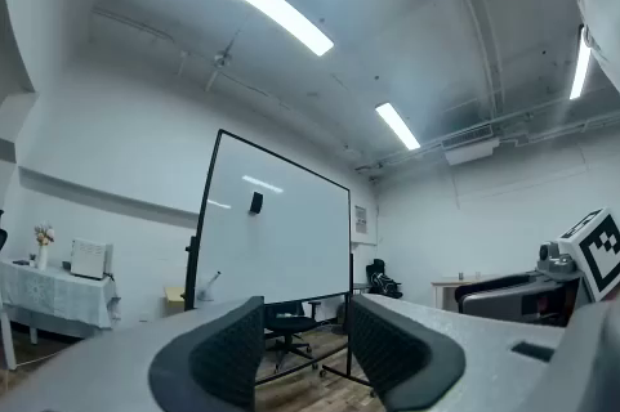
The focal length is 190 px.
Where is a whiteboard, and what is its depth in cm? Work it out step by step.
Pixel: (275, 225)
Edges: (267, 302), (270, 151)
Size in the image = √((270 - 267)² + (302 - 151)²) = 151 px
Real size ≈ 89.2 cm
Distance from the camera = focal length × real size / size in the image = 190 × 89.2 / 151 = 112.2 cm
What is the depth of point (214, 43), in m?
1.758
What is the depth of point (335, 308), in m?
3.218
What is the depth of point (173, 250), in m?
1.765
